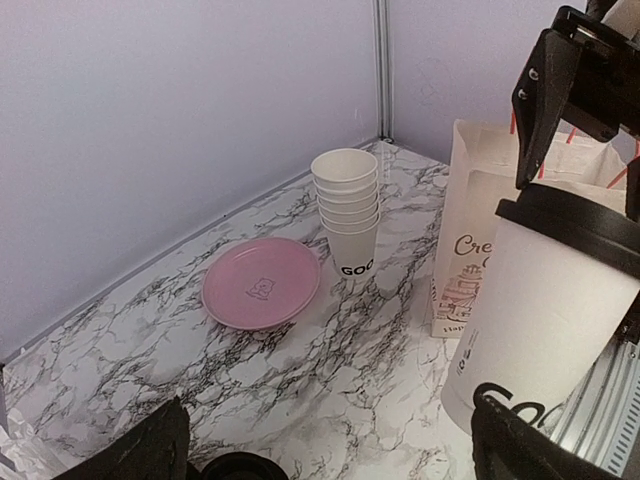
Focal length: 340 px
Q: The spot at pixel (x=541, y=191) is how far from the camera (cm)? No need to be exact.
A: 13 centimetres
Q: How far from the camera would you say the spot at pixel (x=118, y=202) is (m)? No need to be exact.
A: 0.56 metres
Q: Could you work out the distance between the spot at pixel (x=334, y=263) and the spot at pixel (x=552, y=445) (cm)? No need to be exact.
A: 49 centimetres
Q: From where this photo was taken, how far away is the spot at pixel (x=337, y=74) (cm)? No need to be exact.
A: 77 centimetres
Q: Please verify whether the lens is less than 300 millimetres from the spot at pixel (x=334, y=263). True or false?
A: false
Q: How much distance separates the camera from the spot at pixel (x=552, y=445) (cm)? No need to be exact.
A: 6 centimetres
